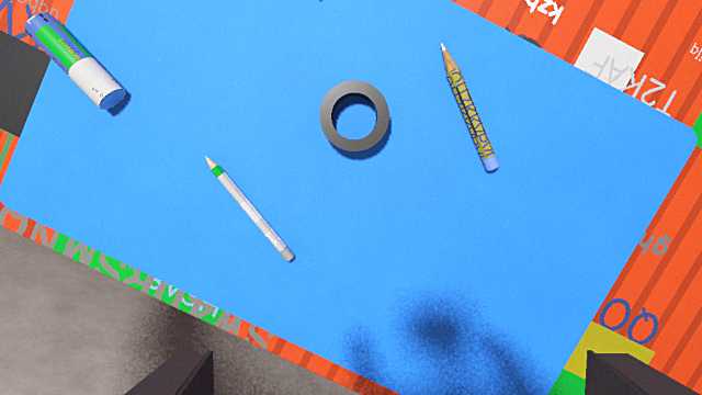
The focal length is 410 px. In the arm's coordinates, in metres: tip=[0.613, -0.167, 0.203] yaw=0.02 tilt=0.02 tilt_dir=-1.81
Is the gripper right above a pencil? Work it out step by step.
Pencil: at (250, 210)
Spot straight below the gripper: (366, 214)
Offset right in the image: about -0.086 m
Offset up in the image: about 0.004 m
Image right, in the arm's axes = (cos(yaw), sin(yaw)) = (cos(0.02), sin(0.02)) = (1.000, 0.020)
Image up, in the arm's axes = (-sin(yaw), cos(yaw)) = (-0.020, 1.000)
Move = offset right * image right + offset up * image up = -0.086 * (1.000, 0.020) + 0.004 * (-0.020, 1.000) = (-0.086, 0.002) m
New position = tip + move = (0.613, -0.167) + (-0.086, 0.002) = (0.527, -0.165) m
Distance to move = sqrt((-0.086)^2 + 0.002^2) = 0.086 m
Lined up (within 0.02 m)? 0.086 >= 0.02, so no
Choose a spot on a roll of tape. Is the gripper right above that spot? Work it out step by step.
Roll of tape: at (354, 91)
Spot straight below the gripper: (366, 214)
Offset right in the image: about -0.008 m
Offset up in the image: about 0.087 m
Image right, in the arm's axes = (cos(yaw), sin(yaw)) = (cos(0.02), sin(0.02)) = (1.000, 0.020)
Image up, in the arm's axes = (-sin(yaw), cos(yaw)) = (-0.020, 1.000)
Move = offset right * image right + offset up * image up = -0.008 * (1.000, 0.020) + 0.087 * (-0.020, 1.000) = (-0.010, 0.087) m
New position = tip + move = (0.613, -0.167) + (-0.010, 0.087) = (0.603, -0.080) m
Distance to move = sqrt((-0.010)^2 + 0.087^2) = 0.088 m
Lined up (within 0.02 m)? 0.088 >= 0.02, so no
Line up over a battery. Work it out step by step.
Battery: at (75, 60)
Spot straight below the gripper: (366, 214)
Offset right in the image: about -0.199 m
Offset up in the image: about 0.108 m
Image right, in the arm's axes = (cos(yaw), sin(yaw)) = (cos(0.02), sin(0.02)) = (1.000, 0.020)
Image up, in the arm's axes = (-sin(yaw), cos(yaw)) = (-0.020, 1.000)
Move = offset right * image right + offset up * image up = -0.199 * (1.000, 0.020) + 0.108 * (-0.020, 1.000) = (-0.201, 0.104) m
New position = tip + move = (0.613, -0.167) + (-0.201, 0.104) = (0.412, -0.063) m
Distance to move = sqrt((-0.201)^2 + 0.104^2) = 0.226 m
Lined up already (within 0.02 m)? 0.226 >= 0.02, so no
